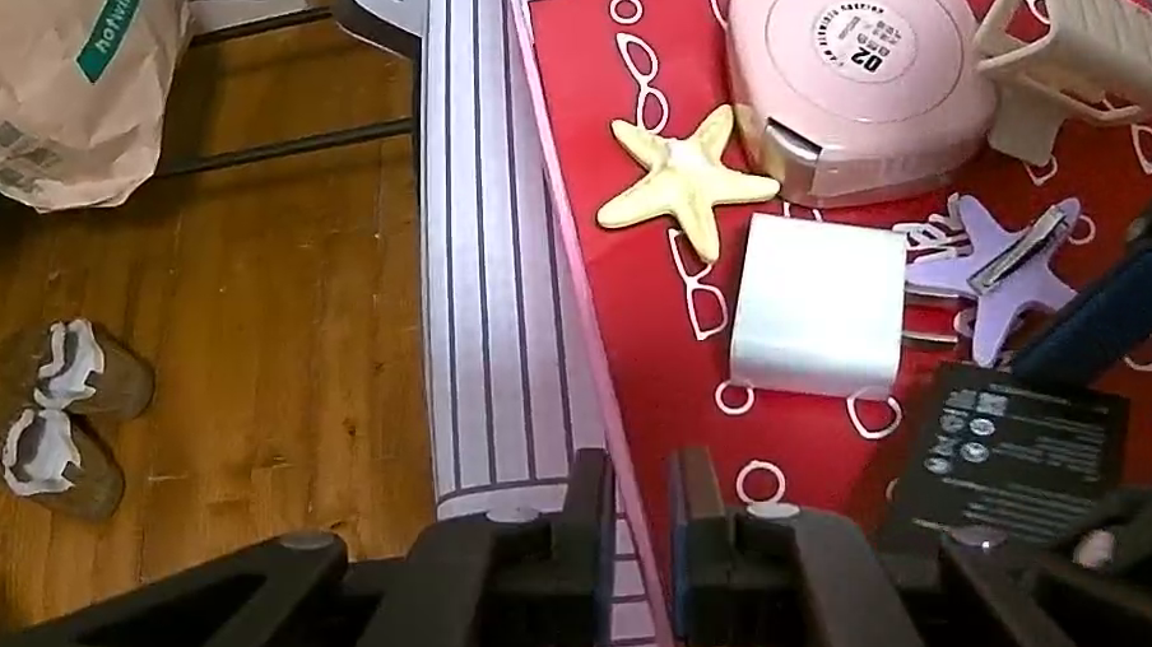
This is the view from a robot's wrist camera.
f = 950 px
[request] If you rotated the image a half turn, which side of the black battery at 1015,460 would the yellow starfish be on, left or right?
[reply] Right.
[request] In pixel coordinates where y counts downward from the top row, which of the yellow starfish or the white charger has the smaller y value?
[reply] The yellow starfish.
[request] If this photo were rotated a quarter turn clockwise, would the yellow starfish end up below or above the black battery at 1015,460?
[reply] Above.
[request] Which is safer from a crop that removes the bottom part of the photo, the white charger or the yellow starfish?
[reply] The yellow starfish.
